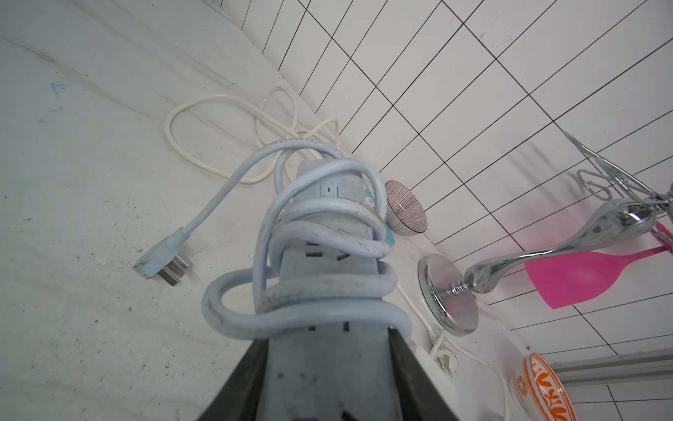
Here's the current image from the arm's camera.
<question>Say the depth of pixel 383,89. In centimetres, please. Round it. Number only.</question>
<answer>49</answer>
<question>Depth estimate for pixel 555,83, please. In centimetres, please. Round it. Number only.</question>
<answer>37</answer>
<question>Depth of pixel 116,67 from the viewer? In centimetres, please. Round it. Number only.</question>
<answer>31</answer>
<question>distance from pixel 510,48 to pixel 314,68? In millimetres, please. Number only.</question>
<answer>365</answer>
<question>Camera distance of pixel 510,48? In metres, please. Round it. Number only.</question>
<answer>0.38</answer>
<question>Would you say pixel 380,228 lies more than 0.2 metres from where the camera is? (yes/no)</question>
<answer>No</answer>
